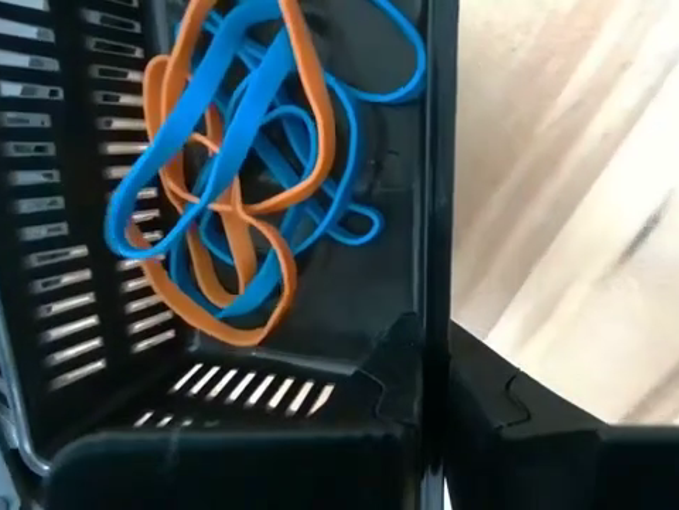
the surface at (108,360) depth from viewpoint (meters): 0.185
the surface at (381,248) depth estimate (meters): 0.172
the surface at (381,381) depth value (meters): 0.071
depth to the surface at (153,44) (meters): 0.195
